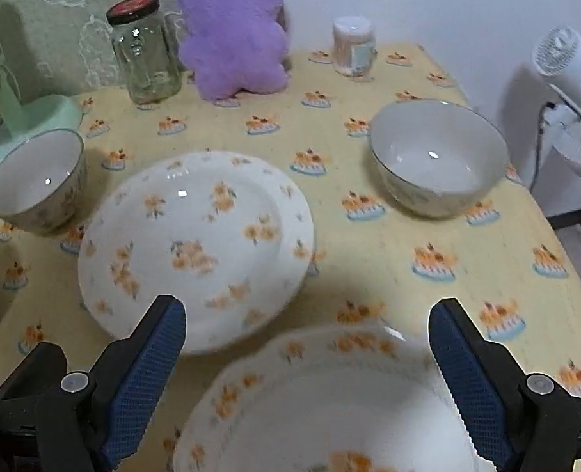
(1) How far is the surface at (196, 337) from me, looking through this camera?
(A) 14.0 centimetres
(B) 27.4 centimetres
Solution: B
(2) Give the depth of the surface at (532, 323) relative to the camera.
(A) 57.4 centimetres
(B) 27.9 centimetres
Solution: B
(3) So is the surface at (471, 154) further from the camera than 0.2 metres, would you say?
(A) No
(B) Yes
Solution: B
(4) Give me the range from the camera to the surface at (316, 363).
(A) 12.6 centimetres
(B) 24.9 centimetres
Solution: B
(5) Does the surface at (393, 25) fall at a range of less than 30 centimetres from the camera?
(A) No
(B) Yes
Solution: A
